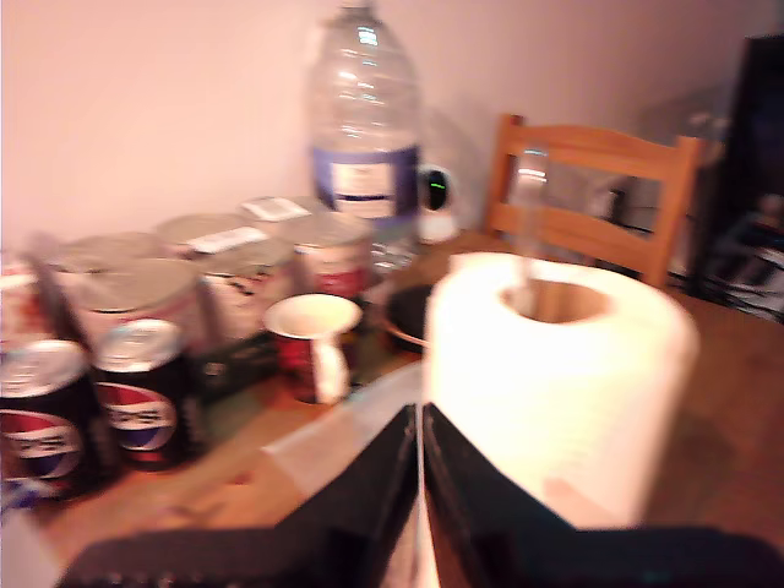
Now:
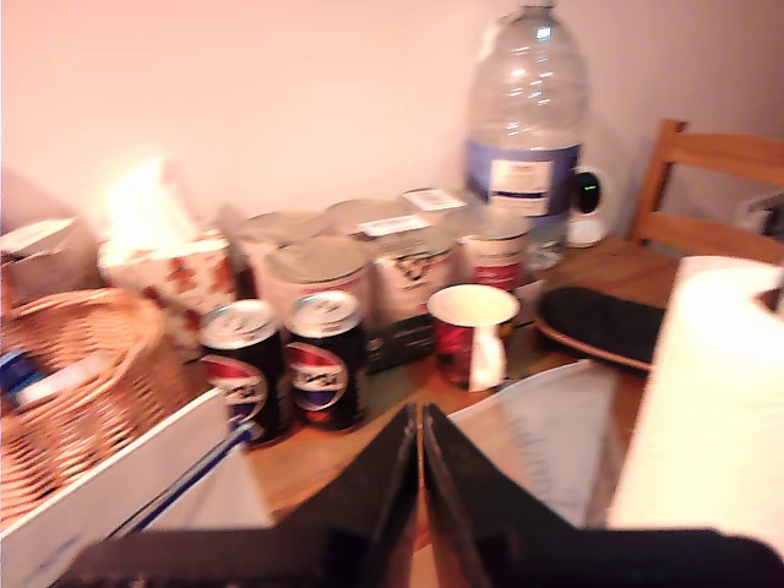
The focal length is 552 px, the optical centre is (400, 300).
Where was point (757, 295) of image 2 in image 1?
[502, 293]
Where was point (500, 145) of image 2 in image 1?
[340, 148]
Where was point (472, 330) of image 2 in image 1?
[309, 342]
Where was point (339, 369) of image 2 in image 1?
[163, 404]
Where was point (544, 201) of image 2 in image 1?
[390, 202]
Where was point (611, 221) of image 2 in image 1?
[465, 215]
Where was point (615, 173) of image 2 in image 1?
[464, 168]
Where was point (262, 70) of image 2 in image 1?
[61, 83]
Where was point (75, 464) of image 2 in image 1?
out of view
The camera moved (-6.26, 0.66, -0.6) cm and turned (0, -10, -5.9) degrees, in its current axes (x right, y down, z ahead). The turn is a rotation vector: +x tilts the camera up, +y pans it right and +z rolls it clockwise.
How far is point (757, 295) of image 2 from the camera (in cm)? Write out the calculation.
Match in image 1: (502, 293)
Lens distortion: small
Corrected for the turn = (502, 293) rotated by (0, 10, 5.9) degrees = (606, 309)
Disparity in x = 606 - 757 = -151 px
Pixels from centre = 606 - 400 = 206 px
Depth = (focal length × move right - pixels from centre × move ahead) / disparity = (552 × (-6.26) - 206 × (-0.6)) / (-151) = (-3455.52 - (-123.6)) / (-151) = -3331.92 / (-151) = 22.1 cm
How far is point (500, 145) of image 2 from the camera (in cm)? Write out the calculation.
Match in image 1: (340, 148)
Lens distortion: small
Corrected for the turn = (340, 148) rotated by (0, 10, 5.9) degrees = (452, 148)
Disparity in x = 452 - 500 = -48 px
Pixels from centre = 452 - 400 = 52 px
Depth = (focal length × move right - pixels from centre × move ahead) / disparity = (552 × (-6.26) - 52 × (-0.6)) / (-48) = (-3455.52 - (-31.2)) / (-48) = -3424.32 / (-48) = 71.3 cm
